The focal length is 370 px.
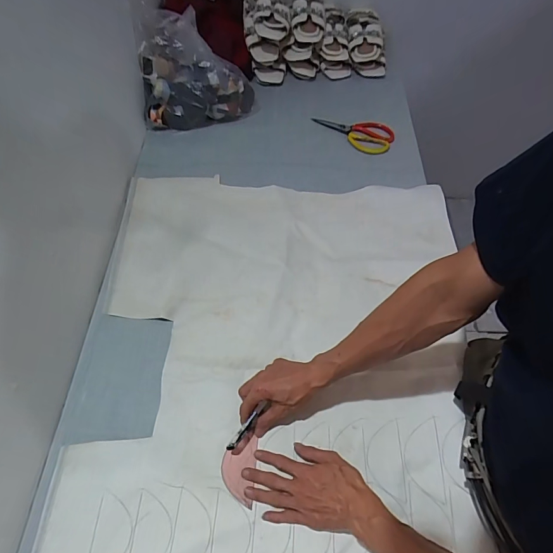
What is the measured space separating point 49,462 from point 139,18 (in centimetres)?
91.1

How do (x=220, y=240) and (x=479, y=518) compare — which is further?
(x=220, y=240)

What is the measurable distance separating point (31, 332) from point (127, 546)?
36.4 centimetres

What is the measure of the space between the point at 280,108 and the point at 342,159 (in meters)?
0.222

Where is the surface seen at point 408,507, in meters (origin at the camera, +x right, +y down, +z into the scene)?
(0.195, 0.339, 0.525)

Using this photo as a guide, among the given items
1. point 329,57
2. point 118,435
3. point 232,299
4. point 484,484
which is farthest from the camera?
point 329,57

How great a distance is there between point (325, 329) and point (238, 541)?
1.163 feet

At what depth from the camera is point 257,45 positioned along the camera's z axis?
0.960 meters

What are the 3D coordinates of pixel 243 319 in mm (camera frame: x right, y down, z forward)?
(-60, 80, 682)

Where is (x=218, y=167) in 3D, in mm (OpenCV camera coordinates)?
(-137, -258, 890)

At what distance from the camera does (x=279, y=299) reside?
2.313ft

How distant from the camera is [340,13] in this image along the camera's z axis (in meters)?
1.055

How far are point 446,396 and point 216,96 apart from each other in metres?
0.825

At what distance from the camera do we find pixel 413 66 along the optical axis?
116.7cm

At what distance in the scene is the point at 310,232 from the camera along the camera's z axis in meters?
0.790

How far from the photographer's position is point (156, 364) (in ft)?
2.161

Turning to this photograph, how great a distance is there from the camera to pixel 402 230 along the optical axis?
2.531ft

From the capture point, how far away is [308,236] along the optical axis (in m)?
0.785

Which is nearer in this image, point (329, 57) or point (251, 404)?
point (251, 404)

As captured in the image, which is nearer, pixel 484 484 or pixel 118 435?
pixel 484 484

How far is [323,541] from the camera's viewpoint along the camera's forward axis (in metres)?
0.510

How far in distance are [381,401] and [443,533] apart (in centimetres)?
19.3

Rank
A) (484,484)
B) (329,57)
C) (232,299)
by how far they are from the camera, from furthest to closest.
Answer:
(329,57) → (232,299) → (484,484)
